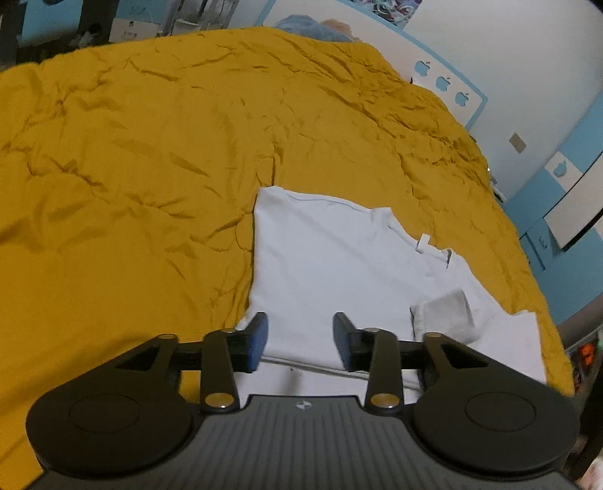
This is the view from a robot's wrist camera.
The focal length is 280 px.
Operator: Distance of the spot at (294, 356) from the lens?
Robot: Somewhere near 207 millimeters.
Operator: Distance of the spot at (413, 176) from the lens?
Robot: Somewhere near 640 millimeters.
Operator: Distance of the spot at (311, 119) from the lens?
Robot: Somewhere near 577 millimeters.
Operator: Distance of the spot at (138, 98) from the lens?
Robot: Somewhere near 335 millimeters.
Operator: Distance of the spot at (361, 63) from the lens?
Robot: Somewhere near 1098 millimeters.
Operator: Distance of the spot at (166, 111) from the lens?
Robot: Somewhere near 347 millimeters.
